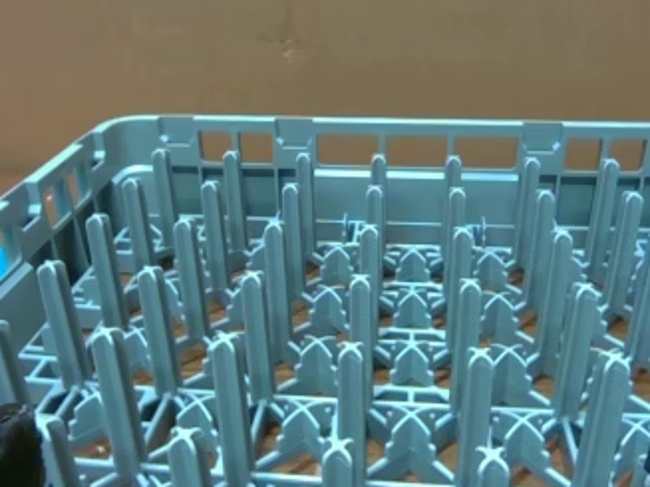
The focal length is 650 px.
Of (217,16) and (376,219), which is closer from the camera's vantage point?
(376,219)

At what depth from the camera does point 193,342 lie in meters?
0.400

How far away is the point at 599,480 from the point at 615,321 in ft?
0.530

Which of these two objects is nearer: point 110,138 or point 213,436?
point 213,436

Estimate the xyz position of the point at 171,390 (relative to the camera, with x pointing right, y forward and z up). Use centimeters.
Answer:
(-8.0, 34.8, -7.7)

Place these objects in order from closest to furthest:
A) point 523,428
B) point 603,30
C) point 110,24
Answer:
point 523,428 < point 603,30 < point 110,24

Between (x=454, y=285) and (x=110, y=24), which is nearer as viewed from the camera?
(x=454, y=285)

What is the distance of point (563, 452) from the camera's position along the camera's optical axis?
31.9 centimetres

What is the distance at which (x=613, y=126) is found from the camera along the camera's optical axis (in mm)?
448

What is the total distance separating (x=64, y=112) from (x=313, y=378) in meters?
0.428

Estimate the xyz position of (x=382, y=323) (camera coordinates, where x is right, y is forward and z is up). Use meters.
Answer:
(0.039, 0.432, -0.052)

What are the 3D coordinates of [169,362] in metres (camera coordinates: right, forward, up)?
(-0.081, 0.345, -0.062)

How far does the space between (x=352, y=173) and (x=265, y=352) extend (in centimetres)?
20.1

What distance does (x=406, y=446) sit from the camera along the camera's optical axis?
313mm

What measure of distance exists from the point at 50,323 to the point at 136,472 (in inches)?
3.66

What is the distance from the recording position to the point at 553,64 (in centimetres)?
54.3

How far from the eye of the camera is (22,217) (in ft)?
1.251

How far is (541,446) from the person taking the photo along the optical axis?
312 mm

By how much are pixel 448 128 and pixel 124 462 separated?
0.995 feet

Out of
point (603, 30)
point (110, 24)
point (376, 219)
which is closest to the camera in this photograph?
point (376, 219)

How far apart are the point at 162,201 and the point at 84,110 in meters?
0.207

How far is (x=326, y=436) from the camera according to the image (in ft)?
1.068

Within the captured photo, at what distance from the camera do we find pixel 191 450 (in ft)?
0.727
